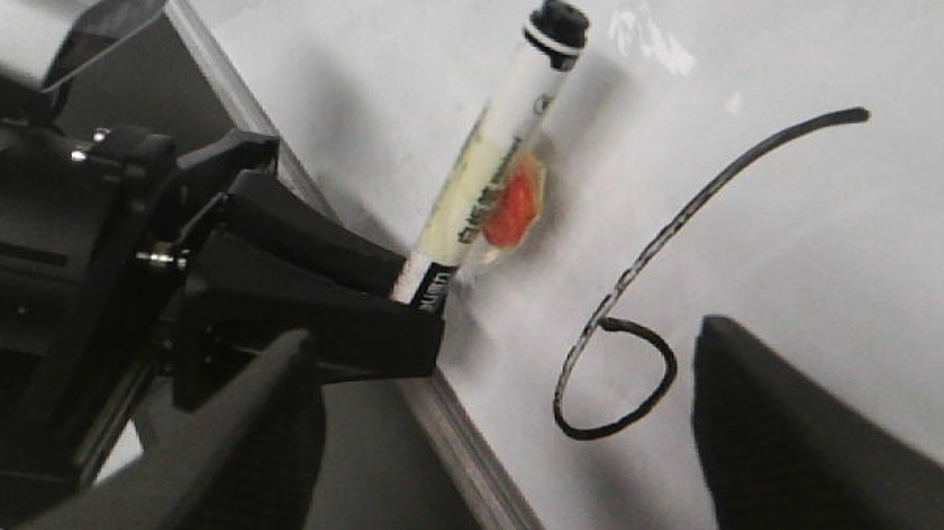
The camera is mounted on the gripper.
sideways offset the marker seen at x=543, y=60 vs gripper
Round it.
right: 1 cm
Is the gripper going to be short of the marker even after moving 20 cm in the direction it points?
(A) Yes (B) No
B
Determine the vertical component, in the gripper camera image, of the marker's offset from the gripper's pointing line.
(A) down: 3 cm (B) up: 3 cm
B
